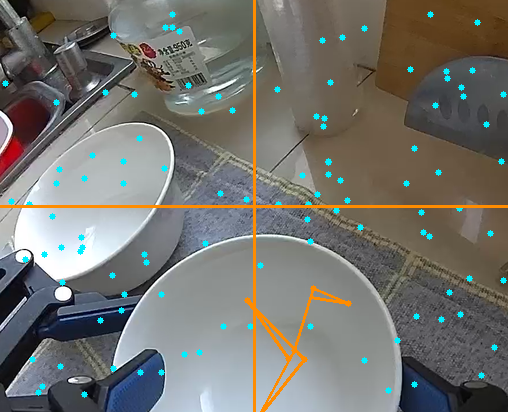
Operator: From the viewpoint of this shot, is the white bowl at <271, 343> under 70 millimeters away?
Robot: no
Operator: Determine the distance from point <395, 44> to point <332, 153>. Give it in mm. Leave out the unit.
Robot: 90
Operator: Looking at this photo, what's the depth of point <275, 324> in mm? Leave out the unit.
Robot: 157
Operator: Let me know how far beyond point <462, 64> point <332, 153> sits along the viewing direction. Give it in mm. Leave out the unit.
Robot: 106
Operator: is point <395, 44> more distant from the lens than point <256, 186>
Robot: no
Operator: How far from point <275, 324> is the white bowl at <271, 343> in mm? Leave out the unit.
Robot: 8
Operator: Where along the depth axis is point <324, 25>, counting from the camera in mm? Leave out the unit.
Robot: 222
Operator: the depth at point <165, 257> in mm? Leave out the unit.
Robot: 232
